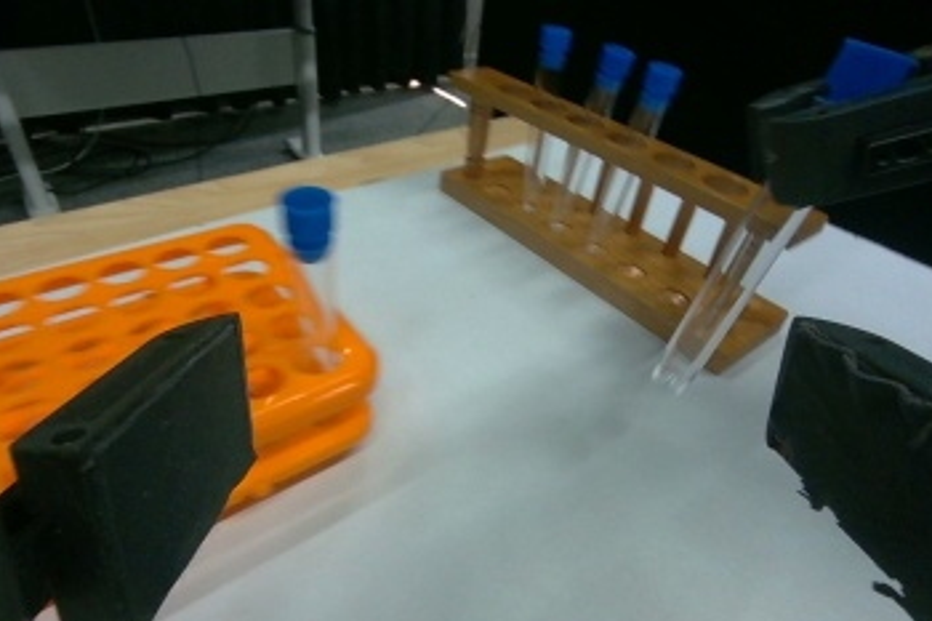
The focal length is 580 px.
(1) Would turning the camera to the right make the wooden rack at pixel <640, 273> drift toward the edge of the frame?
Solution: no
(2) Which is nearer to bumping into the top border of the picture: the blue cap at pixel <307, 201> or the blue-capped test tube at pixel <555, 43>?
Solution: the blue-capped test tube
(3) From the camera's view, to catch the blue cap at pixel <307, 201> before it topples sideways into the blue-capped test tube at pixel <555, 43>, put the support on its left or right side?
Solution: right
(4) To turn away from the wooden rack at pixel <640, 273>, should the wrist camera pan left or right?
Solution: left
(5) Which way, left or right, should the view swing so the shot moves off the blue cap at pixel <307, 201> and onto the blue-capped test tube at pixel <555, 43>?
Solution: right
(6) If someone said the blue cap at pixel <307, 201> is nearer the camera than the blue-capped test tube at pixel <555, 43>, would they be wrong or right?
Solution: right
